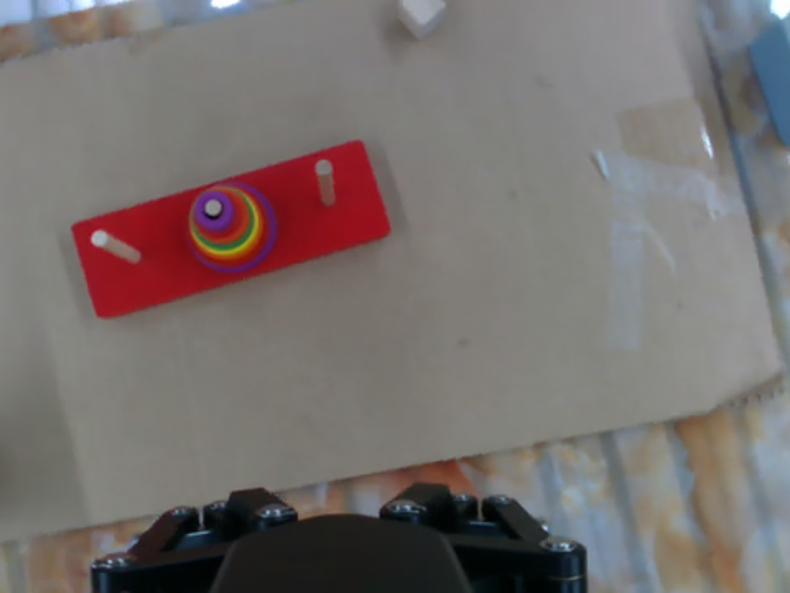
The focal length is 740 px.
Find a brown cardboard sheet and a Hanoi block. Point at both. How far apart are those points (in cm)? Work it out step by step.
Brown cardboard sheet: at (408, 353), depth ~ 44.0 cm
Hanoi block: at (321, 229), depth ~ 43.4 cm
Difference in the image plane ~ 8.9 cm
Depth difference = 44.0 - 43.4 = 0.6 cm
Distance = sqrt(difference in the image plane**2 + depth difference**2) = sqrt(8.9**2 + 0.6**2) = 8.9 cm
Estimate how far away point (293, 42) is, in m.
0.457
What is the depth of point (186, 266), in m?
0.431
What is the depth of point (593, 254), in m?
0.445
